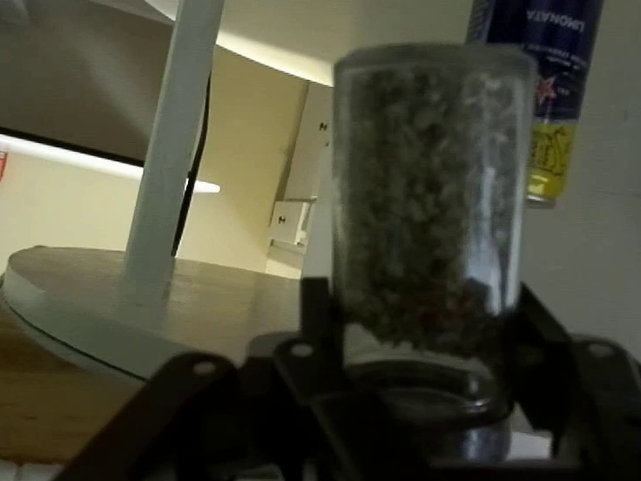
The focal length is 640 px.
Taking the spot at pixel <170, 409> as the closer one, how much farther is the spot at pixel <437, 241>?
approx. 3.0 centimeters
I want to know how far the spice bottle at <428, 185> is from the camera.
approx. 13.2 centimeters
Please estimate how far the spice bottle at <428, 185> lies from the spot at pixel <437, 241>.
approx. 1.2 centimeters
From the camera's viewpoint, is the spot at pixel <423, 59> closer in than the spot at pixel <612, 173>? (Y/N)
Y
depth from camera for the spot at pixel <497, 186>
approx. 13.4 centimeters
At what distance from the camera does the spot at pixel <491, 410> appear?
approx. 13.9 centimeters
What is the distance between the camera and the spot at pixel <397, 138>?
approx. 13.2 centimeters
